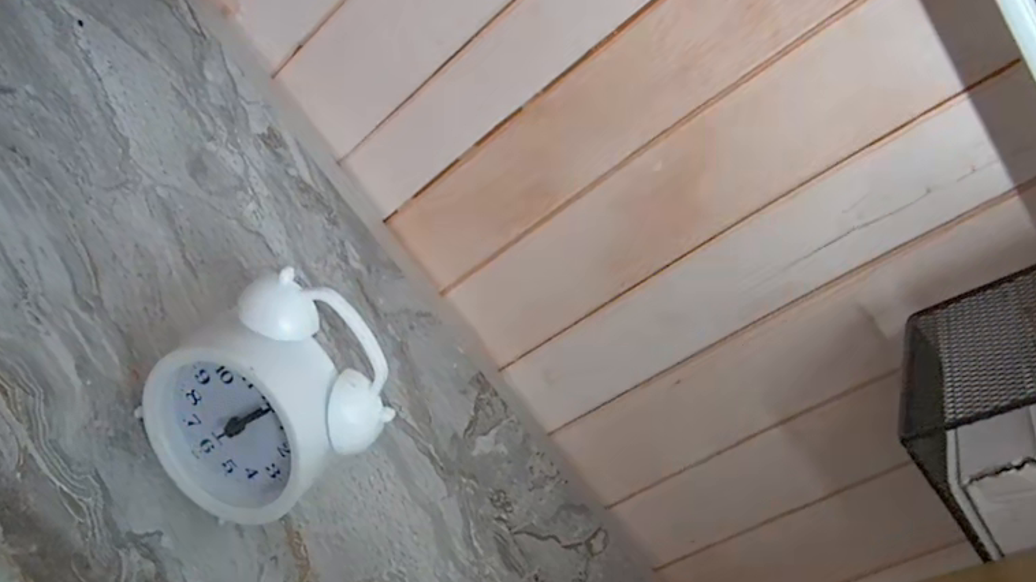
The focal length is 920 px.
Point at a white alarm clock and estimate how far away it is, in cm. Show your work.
Position in the image: (252, 403)
Endpoints: (206, 326), (324, 468)
Size in pixels = √((324 − 206)² + (468 − 326)²) = 185 px
True size ≈ 7.6 cm
Distance from the camera = focal length × true size ÷ size in pixels = 920 × 7.6 ÷ 185 = 37.8 cm
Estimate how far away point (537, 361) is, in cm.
66.5
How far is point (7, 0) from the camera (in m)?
0.467
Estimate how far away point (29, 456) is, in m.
0.389
